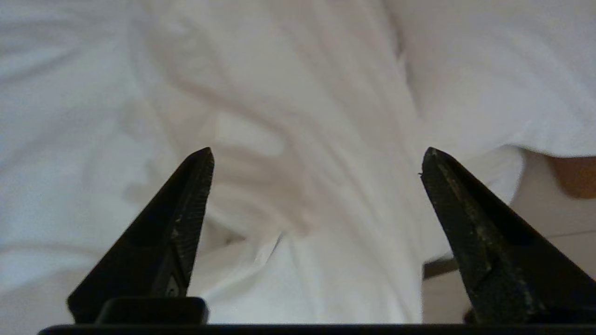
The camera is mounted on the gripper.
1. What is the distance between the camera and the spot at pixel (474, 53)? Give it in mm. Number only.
439
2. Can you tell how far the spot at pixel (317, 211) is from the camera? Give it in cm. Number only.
30.4
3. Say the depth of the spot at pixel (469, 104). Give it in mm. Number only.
448
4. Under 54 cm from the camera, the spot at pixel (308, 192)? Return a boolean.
True
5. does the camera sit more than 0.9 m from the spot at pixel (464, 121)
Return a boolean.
False
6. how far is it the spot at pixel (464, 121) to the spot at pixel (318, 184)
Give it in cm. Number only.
28.6
